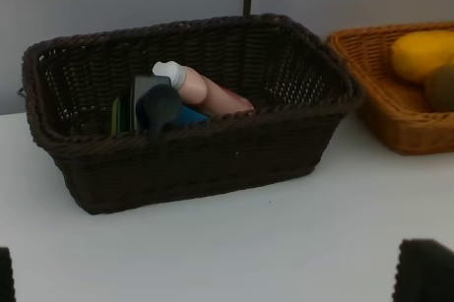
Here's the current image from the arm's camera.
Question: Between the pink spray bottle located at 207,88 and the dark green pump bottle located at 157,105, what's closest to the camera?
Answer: The dark green pump bottle.

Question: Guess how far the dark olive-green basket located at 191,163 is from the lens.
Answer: 54.1 centimeters.

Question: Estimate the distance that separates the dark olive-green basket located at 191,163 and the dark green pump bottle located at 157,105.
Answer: 7.3 centimeters.

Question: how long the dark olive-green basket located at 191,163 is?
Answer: 30.1 centimeters.

